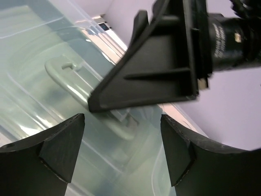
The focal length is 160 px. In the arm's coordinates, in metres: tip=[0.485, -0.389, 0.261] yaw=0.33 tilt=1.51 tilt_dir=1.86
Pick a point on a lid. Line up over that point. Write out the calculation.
Lid: at (123, 151)
Going straight down, the gripper lands at: (121, 117)
Offset right in the image ~ 0.071 m
Offset up in the image ~ 0.007 m, ignoring height (the point only appears below the landing spot because of the viewpoint)
Image right, in the arm's axes = (cos(yaw), sin(yaw)) = (cos(0.33), sin(0.33)) = (0.946, 0.324)
Image up, in the arm's axes = (-sin(yaw), cos(yaw)) = (-0.324, 0.946)
Move = offset right * image right + offset up * image up = 0.071 * (0.946, 0.324) + 0.007 * (-0.324, 0.946) = (0.065, 0.030) m
Goal = tip + move = (0.485, -0.389) + (0.065, 0.030) = (0.550, -0.359) m
Length of the move = sqrt(0.065**2 + 0.030**2) = 0.072 m
Lined up to begin with (within 0.02 m)? 0.072 >= 0.02, so no
